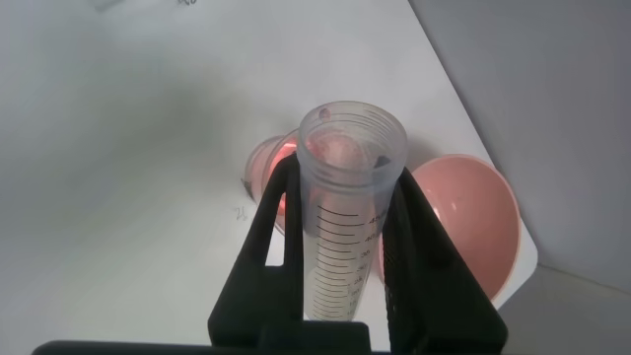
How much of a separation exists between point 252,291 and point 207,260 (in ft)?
0.765

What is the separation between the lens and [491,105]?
0.330 meters

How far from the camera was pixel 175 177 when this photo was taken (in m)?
0.275

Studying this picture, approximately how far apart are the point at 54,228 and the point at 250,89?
0.640 ft

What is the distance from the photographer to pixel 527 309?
1.297 ft

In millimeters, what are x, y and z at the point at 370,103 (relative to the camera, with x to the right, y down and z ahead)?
(58, -79, 326)

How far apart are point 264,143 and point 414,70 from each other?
0.587ft

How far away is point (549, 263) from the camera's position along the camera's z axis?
1.353 feet

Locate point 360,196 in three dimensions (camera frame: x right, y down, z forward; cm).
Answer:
(1.5, 0.5, 10.0)

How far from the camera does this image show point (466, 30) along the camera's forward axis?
0.299 metres

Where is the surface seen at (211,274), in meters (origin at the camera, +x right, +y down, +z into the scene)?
(-0.092, 0.084, 0.289)

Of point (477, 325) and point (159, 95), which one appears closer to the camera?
point (477, 325)

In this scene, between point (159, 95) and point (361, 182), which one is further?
point (159, 95)

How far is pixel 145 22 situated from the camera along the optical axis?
262 millimetres

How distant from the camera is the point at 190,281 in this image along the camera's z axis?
0.284 metres

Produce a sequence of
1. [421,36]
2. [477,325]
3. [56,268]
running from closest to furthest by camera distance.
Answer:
[477,325], [56,268], [421,36]

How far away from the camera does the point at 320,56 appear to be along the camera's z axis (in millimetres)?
308

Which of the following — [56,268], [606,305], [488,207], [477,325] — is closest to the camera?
[477,325]

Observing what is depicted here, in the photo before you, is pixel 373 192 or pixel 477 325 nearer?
pixel 477 325

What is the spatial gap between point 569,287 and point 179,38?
0.517 metres

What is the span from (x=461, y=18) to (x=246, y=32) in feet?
0.652

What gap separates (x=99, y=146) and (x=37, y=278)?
0.373 ft

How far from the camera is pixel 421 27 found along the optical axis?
0.339m
